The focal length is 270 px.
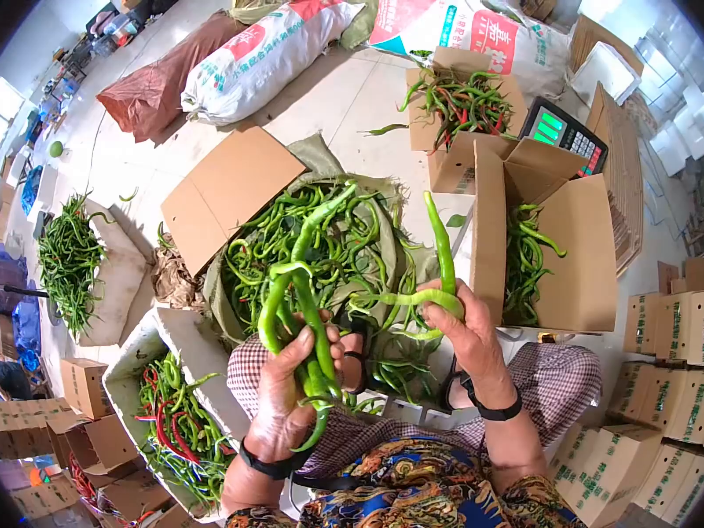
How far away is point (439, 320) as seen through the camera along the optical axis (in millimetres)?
272

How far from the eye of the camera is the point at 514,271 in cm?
59.7

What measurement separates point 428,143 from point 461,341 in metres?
0.51

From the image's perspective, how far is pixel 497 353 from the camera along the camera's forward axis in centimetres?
25.6

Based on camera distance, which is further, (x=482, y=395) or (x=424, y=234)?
(x=424, y=234)

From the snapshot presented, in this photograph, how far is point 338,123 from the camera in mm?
898

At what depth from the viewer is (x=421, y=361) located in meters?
0.71

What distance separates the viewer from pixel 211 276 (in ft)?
2.38

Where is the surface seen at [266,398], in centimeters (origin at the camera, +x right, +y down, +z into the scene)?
(-8.7, 13.6, 24.0)

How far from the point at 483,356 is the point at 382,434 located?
0.28 meters

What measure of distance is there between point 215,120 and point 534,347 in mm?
1200

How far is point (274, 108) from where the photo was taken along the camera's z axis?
0.93 m

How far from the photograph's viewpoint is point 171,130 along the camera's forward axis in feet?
3.17

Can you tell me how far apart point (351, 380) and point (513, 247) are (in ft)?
1.74

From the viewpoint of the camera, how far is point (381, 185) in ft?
2.62

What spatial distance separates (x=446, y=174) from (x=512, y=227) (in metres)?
0.24

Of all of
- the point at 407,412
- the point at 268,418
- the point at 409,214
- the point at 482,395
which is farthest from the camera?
the point at 409,214

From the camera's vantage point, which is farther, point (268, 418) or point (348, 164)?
point (348, 164)

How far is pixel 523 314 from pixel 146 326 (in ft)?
3.25

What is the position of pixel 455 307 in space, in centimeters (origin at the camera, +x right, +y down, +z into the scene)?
(10.5, 4.4, 25.7)

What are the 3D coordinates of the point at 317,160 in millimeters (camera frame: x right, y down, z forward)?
(-115, -343, 843)

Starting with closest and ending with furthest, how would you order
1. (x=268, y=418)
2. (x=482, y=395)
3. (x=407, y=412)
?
(x=268, y=418) → (x=482, y=395) → (x=407, y=412)
